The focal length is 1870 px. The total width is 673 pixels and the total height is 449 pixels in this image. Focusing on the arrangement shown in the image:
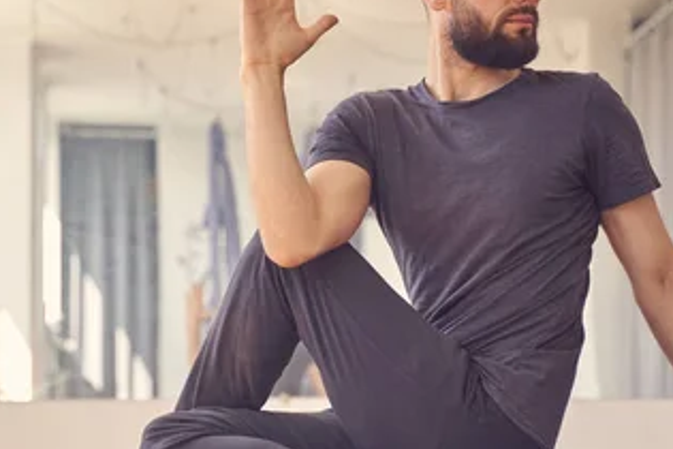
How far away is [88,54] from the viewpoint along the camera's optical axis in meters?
5.68

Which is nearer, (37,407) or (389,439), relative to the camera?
(389,439)

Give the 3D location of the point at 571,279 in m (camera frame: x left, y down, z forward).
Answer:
(-0.34, 0.08, 2.69)

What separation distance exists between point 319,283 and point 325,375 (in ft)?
0.45

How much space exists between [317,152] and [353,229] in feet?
0.56

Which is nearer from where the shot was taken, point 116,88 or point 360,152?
point 360,152

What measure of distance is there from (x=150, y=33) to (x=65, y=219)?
633 mm

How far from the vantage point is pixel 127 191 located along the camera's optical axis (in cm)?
562

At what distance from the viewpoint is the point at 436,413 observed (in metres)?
2.58

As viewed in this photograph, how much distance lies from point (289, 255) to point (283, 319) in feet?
0.53

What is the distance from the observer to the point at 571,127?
2.72 metres

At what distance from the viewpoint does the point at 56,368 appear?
18.4ft

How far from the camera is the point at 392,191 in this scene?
272 cm

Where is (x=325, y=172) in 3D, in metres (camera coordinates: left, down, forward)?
(0.02, -0.07, 2.68)

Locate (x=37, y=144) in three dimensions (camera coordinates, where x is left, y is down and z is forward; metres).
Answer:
(0.90, -0.24, 5.60)

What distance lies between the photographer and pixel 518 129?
2722mm

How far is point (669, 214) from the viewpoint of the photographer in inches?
229

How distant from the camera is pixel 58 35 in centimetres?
567

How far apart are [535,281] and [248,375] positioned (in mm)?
442

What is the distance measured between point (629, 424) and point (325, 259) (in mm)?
3319

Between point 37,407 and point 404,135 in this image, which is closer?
point 404,135
